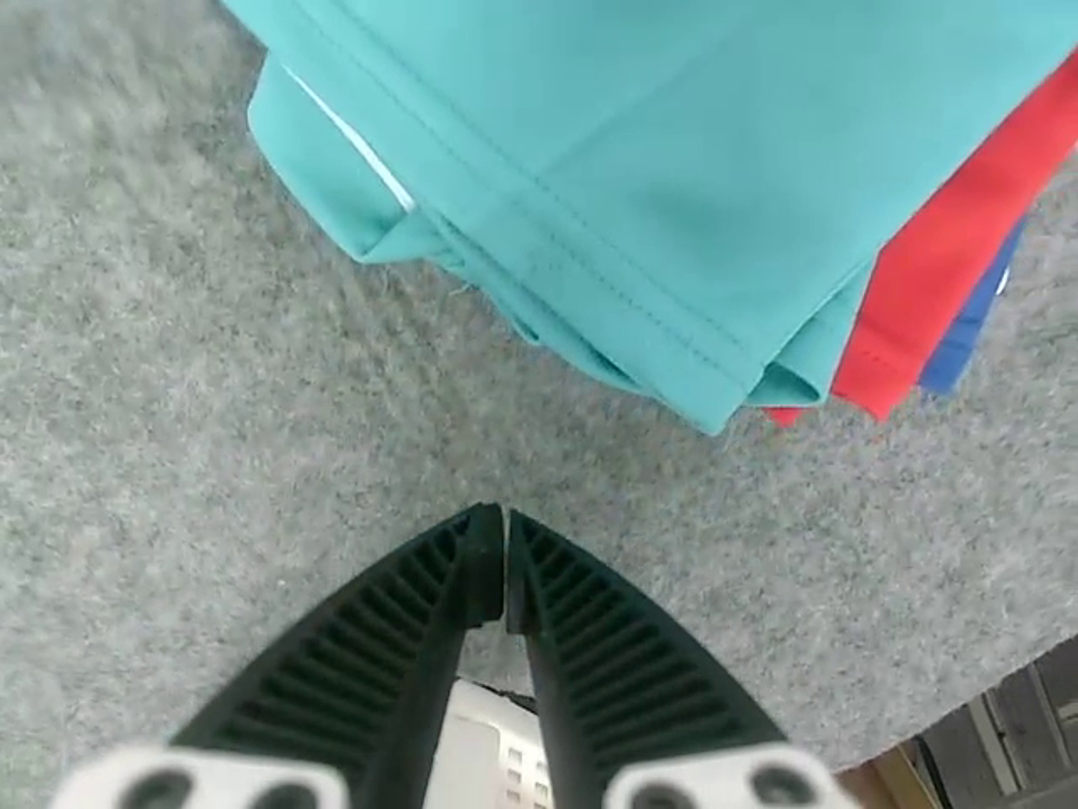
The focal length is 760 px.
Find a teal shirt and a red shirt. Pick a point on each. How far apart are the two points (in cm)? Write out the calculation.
Teal shirt: at (708, 152), depth: about 14.7 cm
Red shirt: at (928, 304), depth: about 17.1 cm
Gap across the image: about 6.0 cm
Depth gap = 17.1 - 14.7 = 2.4 cm
Distance = sqrt(gap across the image^2 + depth gap^2) = sqrt(6.0^2 + 2.4^2) = 6.5 cm
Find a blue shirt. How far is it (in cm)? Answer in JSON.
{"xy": [962, 346], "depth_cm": 19.2}
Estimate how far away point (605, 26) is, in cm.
14.6
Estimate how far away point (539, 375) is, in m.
0.231
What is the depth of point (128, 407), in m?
0.235
